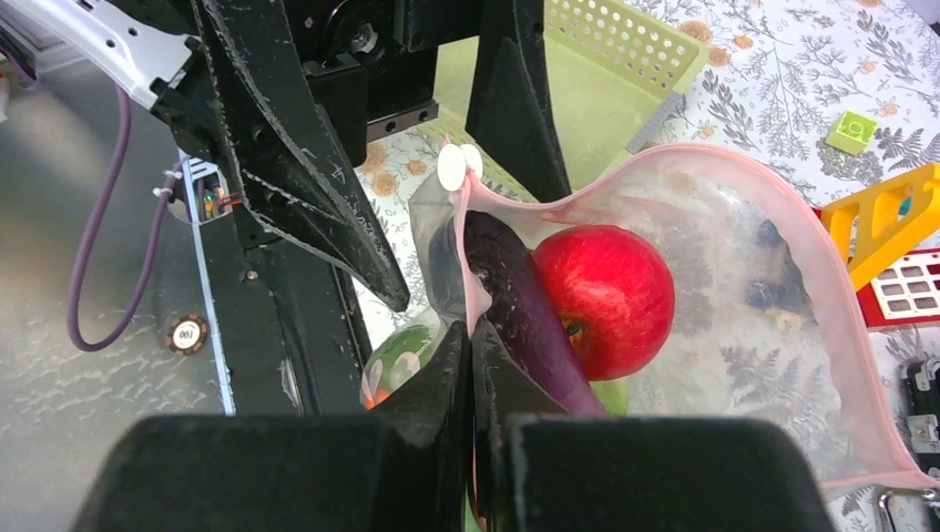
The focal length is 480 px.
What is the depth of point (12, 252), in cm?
51.5
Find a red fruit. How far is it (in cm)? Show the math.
Position in the image: (605, 274)
Opposite edges: (582, 226), (646, 363)
Apparent size = sqrt((646 - 582)**2 + (363 - 226)**2) = 151 px
True size ~ 6.1 cm
Distance = focal length * true size / apparent size = 480 * 6.1 / 151 = 19.4 cm
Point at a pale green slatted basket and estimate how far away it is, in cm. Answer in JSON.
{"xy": [624, 61], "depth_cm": 51.9}
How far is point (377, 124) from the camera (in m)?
0.232
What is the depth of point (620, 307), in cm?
18.1
